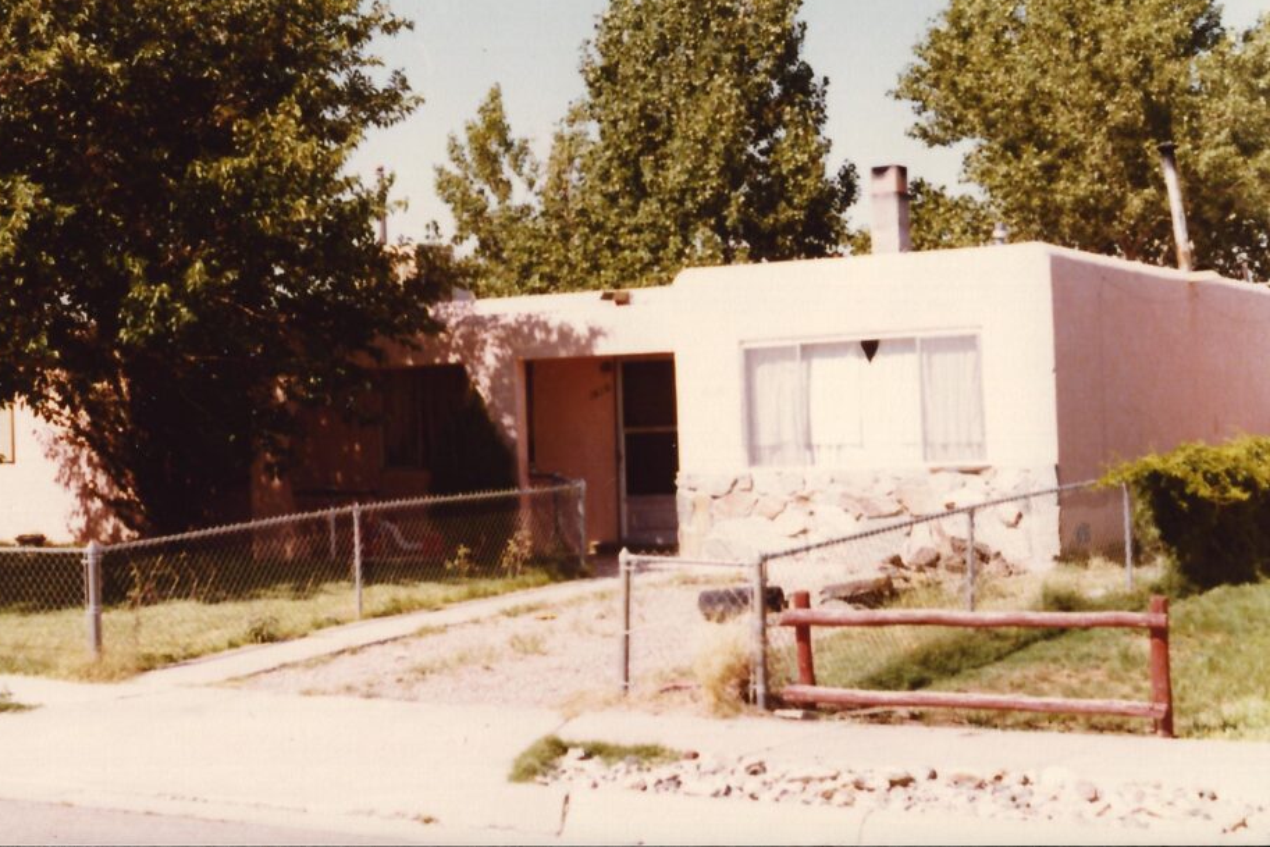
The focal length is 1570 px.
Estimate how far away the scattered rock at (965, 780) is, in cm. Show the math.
Edges: (948, 778), (987, 783)
Physical span ~ 19.7 cm
Apparent span = sqrt((987 - 948)**2 + (783 - 778)**2) = 39 px
Distance = focal length * physical span / apparent span = 1570 * 19.7 / 39 = 793.1 cm
